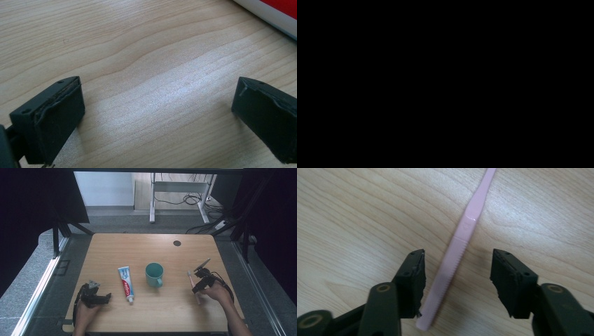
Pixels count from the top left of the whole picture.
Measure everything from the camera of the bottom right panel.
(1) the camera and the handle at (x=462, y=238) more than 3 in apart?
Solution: Yes
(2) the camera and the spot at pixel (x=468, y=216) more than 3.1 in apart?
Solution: Yes
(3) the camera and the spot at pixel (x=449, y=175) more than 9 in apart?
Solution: No
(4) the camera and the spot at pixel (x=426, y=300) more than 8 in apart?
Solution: No
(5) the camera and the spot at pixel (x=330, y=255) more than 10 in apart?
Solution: No
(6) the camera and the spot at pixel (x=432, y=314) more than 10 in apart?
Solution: No
